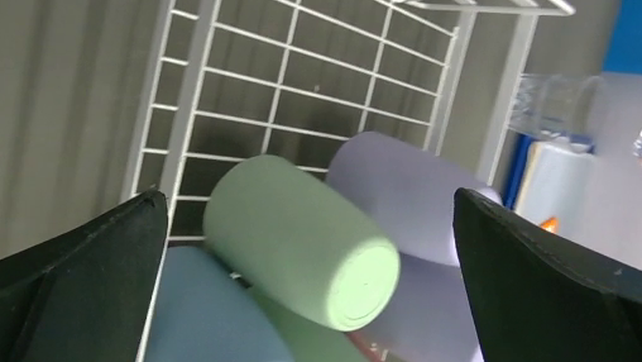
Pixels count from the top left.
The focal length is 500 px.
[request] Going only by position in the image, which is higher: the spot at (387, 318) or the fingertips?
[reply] The fingertips
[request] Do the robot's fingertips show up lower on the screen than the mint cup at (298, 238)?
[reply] No
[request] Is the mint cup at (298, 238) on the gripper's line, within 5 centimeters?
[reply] No
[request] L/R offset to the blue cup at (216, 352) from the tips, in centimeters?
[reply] Left 4.2 centimeters
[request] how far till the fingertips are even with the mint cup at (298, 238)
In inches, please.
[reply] Approx. 1.7 inches
